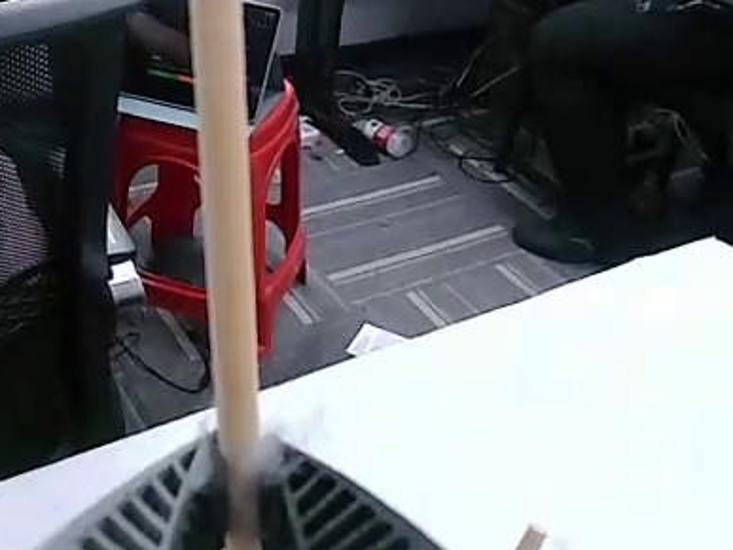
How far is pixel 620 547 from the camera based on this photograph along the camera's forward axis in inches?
17.36

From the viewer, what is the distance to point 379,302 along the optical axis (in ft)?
5.653

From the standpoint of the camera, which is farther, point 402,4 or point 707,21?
point 402,4

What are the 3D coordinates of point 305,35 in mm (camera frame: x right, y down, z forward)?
(-155, -612, 2190)

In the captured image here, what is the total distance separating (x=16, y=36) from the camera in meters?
0.450

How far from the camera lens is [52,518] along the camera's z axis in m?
0.404

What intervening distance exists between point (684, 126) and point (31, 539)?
181.3 centimetres

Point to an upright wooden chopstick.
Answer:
(214, 118)

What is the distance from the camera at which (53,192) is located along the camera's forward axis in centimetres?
60.3

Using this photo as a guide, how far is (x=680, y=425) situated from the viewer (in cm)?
51.5

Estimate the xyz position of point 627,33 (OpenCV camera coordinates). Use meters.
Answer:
(0.501, -0.466, 1.726)

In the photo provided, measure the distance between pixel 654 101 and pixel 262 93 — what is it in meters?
0.881

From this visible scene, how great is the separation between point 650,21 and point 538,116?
30.7cm

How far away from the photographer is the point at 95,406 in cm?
76.3

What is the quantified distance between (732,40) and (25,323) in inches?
56.64

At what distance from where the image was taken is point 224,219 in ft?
0.367

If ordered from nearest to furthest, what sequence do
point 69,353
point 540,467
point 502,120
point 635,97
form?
point 540,467 < point 69,353 < point 635,97 < point 502,120

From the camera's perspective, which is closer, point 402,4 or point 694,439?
point 694,439
